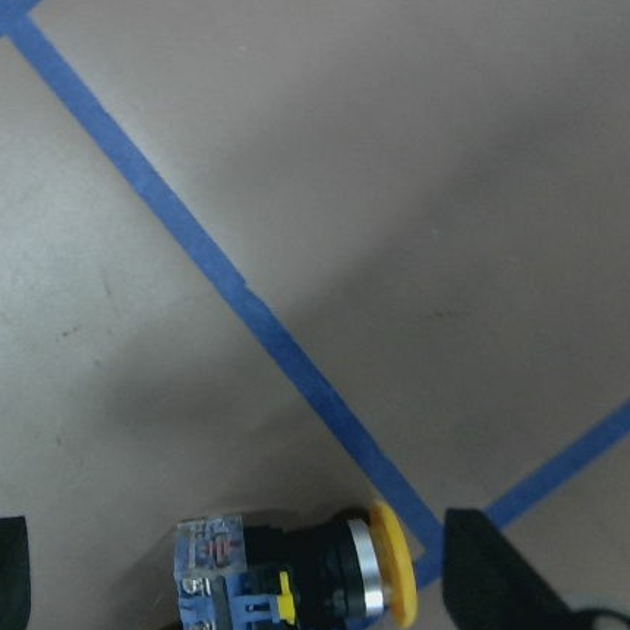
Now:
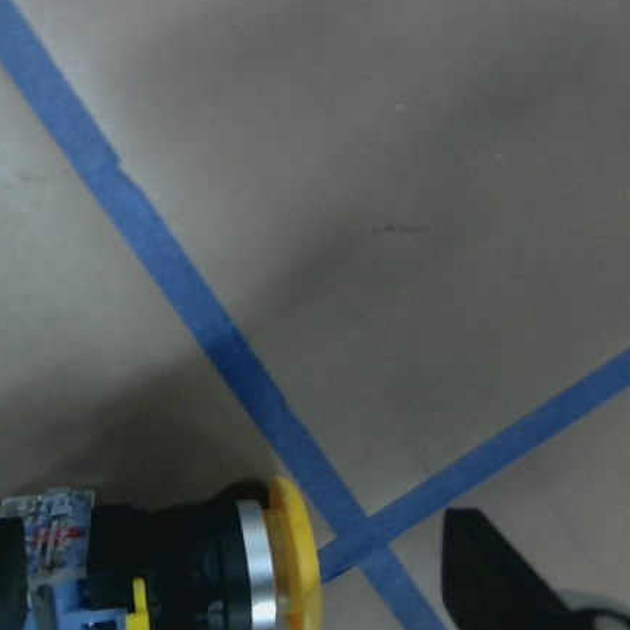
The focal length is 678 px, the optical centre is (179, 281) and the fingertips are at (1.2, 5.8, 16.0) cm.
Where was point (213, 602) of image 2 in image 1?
[336, 590]
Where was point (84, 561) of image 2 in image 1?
[244, 561]
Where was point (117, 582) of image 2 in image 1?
[269, 575]
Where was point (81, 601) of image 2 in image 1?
[243, 589]
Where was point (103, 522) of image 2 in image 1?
[252, 538]
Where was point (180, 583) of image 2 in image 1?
[312, 578]
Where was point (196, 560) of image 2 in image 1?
[321, 560]
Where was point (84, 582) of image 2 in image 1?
[244, 576]
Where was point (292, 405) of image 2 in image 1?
[382, 448]
